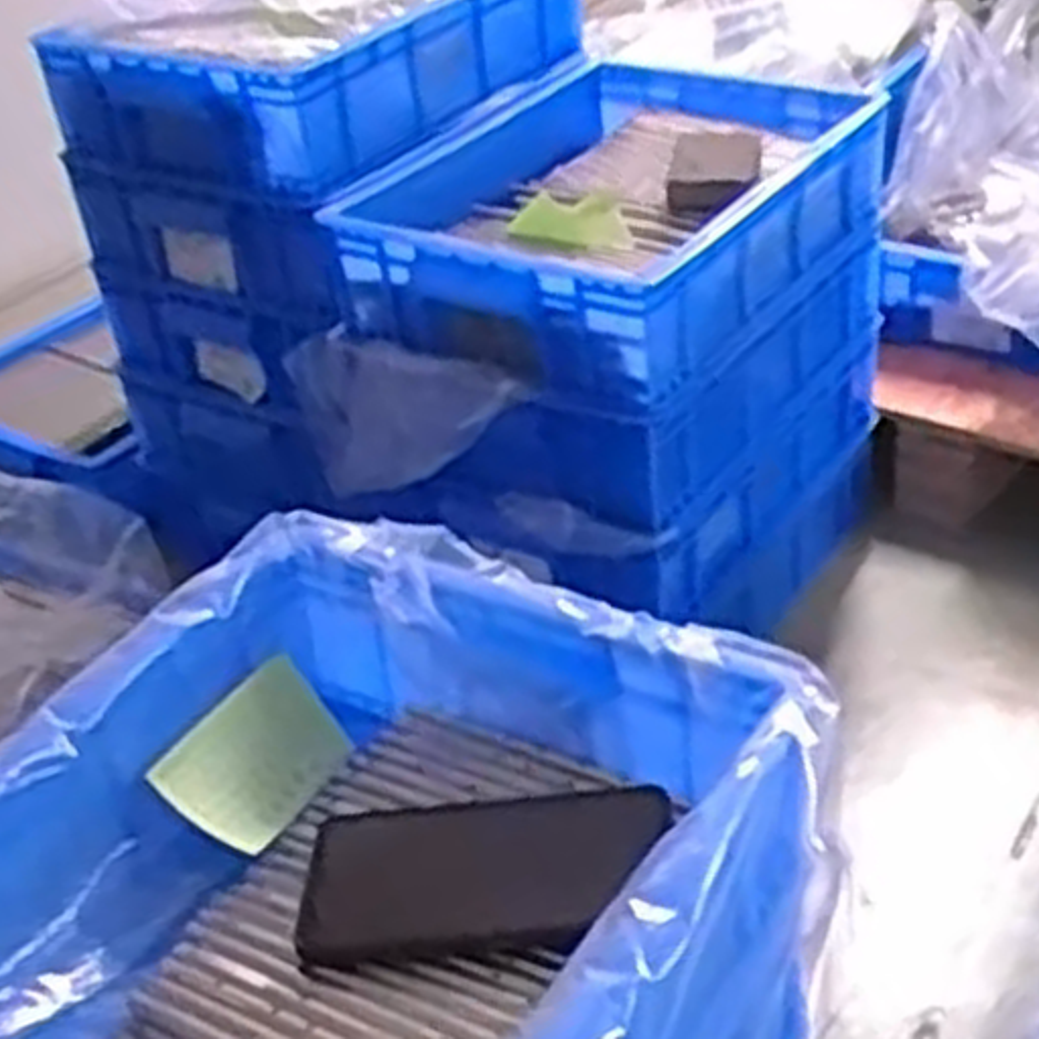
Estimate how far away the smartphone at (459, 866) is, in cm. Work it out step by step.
Edges: (309, 859), (674, 823)
Real size parallel to the image plane ≈ 16.2 cm
Size in pixels = √((674 − 309)² + (859 − 823)²) = 367 px
Focal length ≈ 1550 px
Distance = focal length × real size ÷ size in pixels = 1550 × 16.2 ÷ 367 = 68.4 cm
